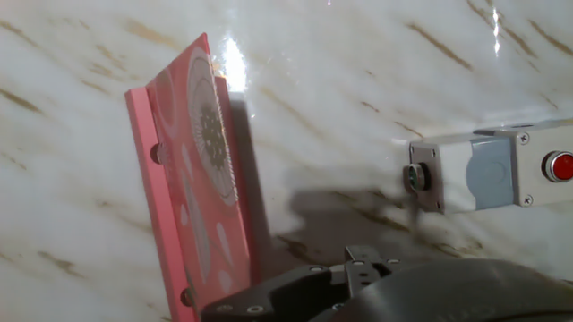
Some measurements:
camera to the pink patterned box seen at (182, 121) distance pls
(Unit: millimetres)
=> 320 mm.
